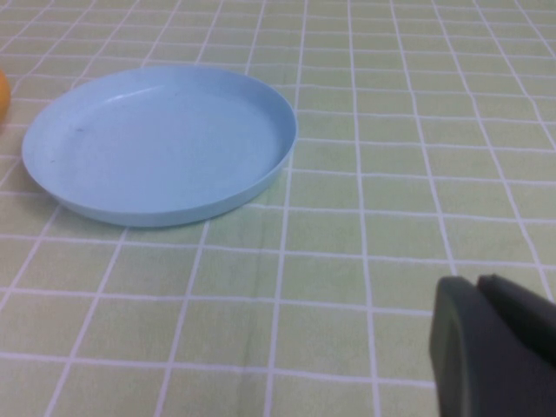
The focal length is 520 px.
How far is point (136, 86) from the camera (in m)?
0.420
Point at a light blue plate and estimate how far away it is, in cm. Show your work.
Position in the image: (157, 143)
Edges: (21, 151), (293, 142)
Size in the image = √((293 − 21)² + (151 − 142)²) = 272 px
Actual size ≈ 17.8 cm
Distance = focal length × actual size / size in the image = 520 × 17.8 / 272 = 34.0 cm
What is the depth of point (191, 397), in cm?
23.8
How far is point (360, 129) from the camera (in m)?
0.398
